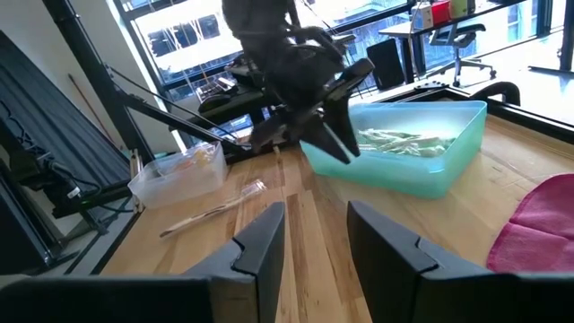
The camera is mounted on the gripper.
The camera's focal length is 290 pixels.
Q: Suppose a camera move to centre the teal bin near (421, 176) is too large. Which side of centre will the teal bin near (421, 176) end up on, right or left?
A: left
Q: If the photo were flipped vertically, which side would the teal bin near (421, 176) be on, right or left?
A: right
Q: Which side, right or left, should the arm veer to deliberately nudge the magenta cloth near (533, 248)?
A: right
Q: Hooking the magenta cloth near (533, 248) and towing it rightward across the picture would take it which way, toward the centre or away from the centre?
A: away from the centre
